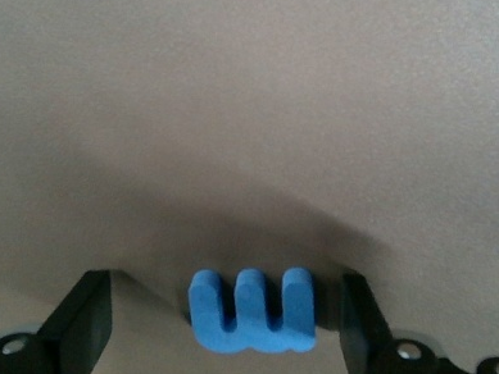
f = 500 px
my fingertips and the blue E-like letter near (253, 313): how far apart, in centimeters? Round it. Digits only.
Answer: 2
